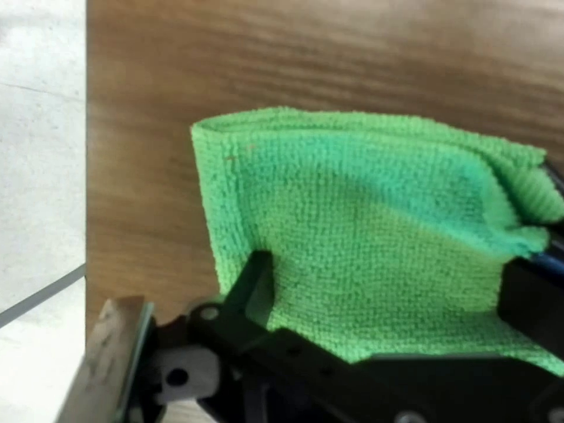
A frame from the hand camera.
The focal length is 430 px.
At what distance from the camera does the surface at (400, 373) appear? Measured from the camera, the surface at (400, 373) is 89 mm away.
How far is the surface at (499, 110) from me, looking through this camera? The range from the camera to the surface at (499, 110) is 132 mm.
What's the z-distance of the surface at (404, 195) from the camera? The range from the camera to the surface at (404, 195) is 136 mm.
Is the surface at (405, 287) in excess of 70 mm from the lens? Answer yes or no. yes
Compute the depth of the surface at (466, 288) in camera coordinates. Measured from the camera, the surface at (466, 288) is 140 mm away.
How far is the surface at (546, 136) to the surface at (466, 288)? A string stretched from the surface at (546, 136) to the surface at (466, 288) would measure 55 mm.
